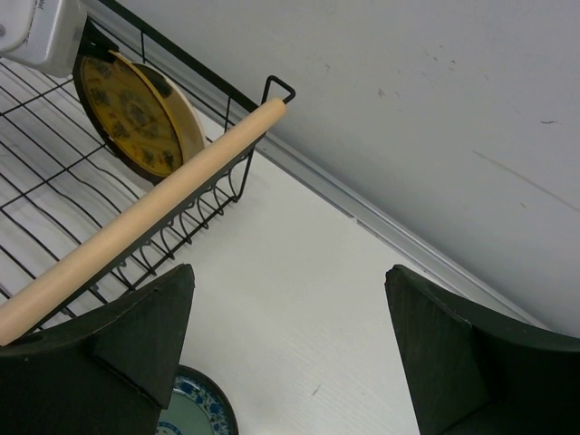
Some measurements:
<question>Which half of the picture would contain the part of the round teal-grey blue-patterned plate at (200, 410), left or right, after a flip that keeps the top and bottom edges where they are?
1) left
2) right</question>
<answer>2</answer>
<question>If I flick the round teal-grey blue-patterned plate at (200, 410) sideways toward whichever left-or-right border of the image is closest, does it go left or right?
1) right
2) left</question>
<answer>2</answer>
